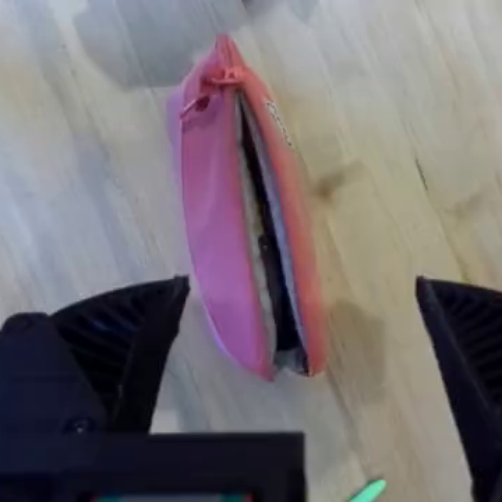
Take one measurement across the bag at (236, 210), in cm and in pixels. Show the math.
Actual size ≈ 7.6 cm
Endpoints: (185, 220), (303, 198)
Apparent size = √((303 − 185)² + (220 − 198)²) = 120 px
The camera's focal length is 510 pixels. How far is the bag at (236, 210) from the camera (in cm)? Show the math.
Depth = focal length × actual size / apparent size = 510 × 7.6 / 120 = 32.3 cm
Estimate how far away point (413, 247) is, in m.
0.420
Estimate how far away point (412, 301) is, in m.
0.417
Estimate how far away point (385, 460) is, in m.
0.406
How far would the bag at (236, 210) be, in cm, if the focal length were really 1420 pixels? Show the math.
Depth = focal length × actual size / apparent size = 1420 × 7.6 / 120 = 89.9 cm
